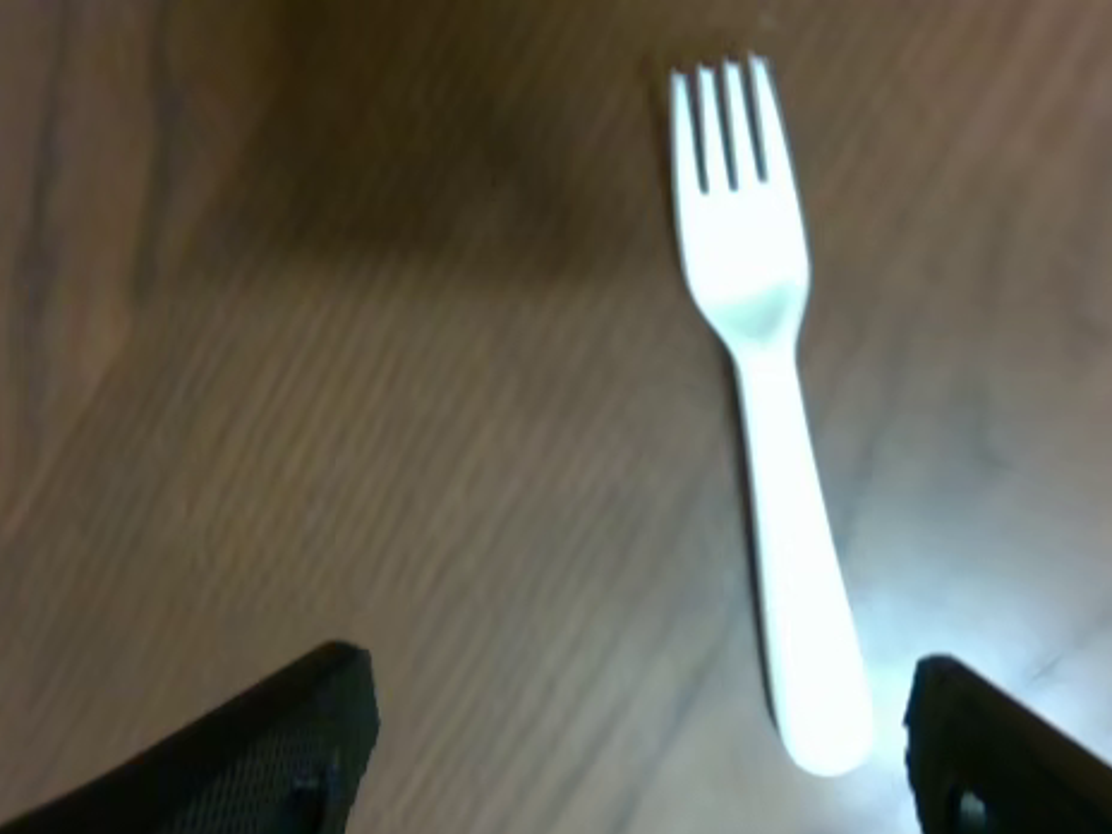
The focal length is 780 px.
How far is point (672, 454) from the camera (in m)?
0.177
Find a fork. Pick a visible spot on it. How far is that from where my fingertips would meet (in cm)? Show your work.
Where the fingertips would meet: pixel (633, 711), depth ~ 9.5 cm
Fork: pixel (734, 188), depth ~ 15.9 cm
Forward = object depth - fingertip depth = 15.9 - 9.5 = 6.4 cm
Right of the fingertips ~ 2.1 cm
Down from the fingertips ~ -8.3 cm
Total distance = sqrt(forward**2 + right**2 + down**2) = sqrt(6.4**2 + 2.1**2 + (-8.3)**2) = 10.7 cm
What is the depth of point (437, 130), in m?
0.164
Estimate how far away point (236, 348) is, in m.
0.174
